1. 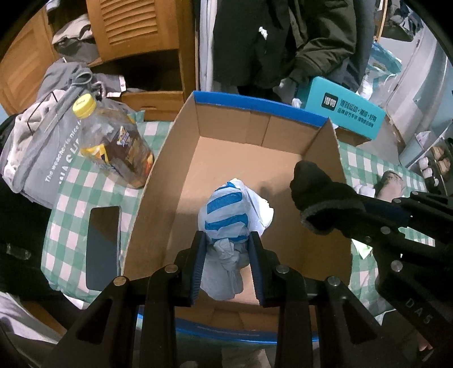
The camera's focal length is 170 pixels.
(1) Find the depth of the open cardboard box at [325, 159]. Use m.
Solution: About 0.231 m.
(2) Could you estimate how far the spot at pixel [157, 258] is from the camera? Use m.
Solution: About 0.220 m.
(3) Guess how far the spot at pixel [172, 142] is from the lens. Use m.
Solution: About 0.217 m.
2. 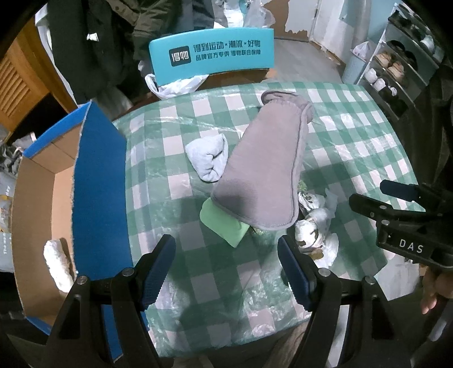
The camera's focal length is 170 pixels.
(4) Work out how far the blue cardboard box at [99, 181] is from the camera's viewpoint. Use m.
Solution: About 0.167 m.
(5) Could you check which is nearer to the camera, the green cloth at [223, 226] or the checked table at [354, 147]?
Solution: The green cloth.
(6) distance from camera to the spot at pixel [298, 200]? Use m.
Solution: About 0.222 m.
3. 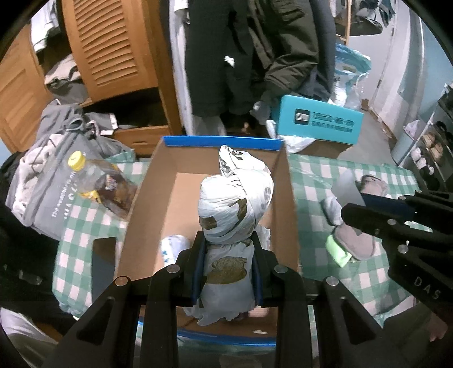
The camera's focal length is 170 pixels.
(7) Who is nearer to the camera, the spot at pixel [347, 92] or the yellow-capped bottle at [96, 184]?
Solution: The yellow-capped bottle at [96, 184].
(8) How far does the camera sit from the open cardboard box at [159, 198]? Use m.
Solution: About 0.310 m.
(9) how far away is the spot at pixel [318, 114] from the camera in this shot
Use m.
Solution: About 0.471 m.
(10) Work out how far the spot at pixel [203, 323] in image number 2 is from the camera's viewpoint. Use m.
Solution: About 0.168 m.
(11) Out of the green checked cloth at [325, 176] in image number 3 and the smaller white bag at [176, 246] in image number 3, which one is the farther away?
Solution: The green checked cloth.
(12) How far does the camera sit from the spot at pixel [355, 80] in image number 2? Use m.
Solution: About 0.772 m.
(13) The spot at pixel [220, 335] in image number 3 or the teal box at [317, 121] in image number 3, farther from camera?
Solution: The teal box at [317, 121] in image number 3.
